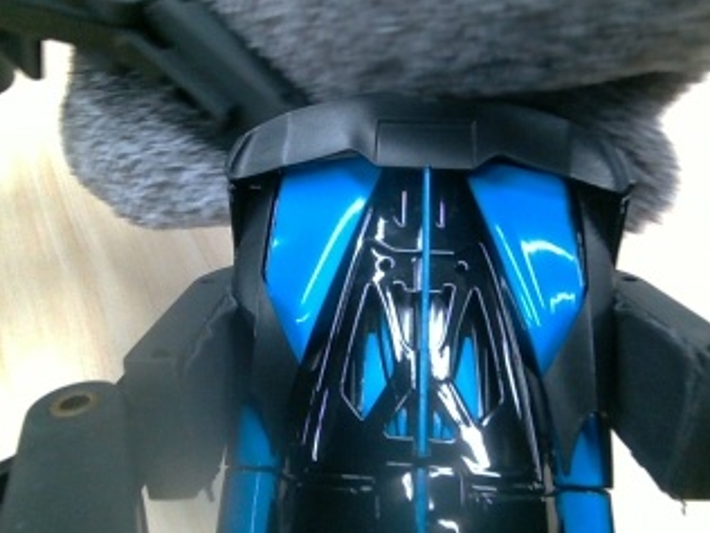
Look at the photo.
> I'd like the distance from the camera to pixel (248, 291). Report lengths in metres. Round it.
0.08 metres from the camera.
> how about the cloth at (454, 41), is it farther than 0.03 metres from the camera
Yes or no?
yes
> Estimate the distance between the camera and the car at (421, 336). Report lengths in metres. Round it.
It's 0.07 metres away.
> Not the pixel distance, the real one: how far is the car at (421, 336) from pixel (48, 176)? Report lengths in metres. Round it.
It's about 0.23 metres.
> In this picture, how far from the camera is pixel (708, 414)? Report lengths in metres. Round it.
About 0.06 metres.
> Quick check: how far is pixel (176, 172) from the cloth at (454, 41)? Report lengths in metres. Round it.
roughly 0.06 metres
> Which is farther from the spot the photo was taken from, pixel (547, 340) or pixel (176, 172)?
Pixel (176, 172) is the more distant one.
> Not the pixel distance, the real one: how far is pixel (360, 327) from pixel (547, 340)? Report lengths in metres. Round it.
roughly 0.03 metres
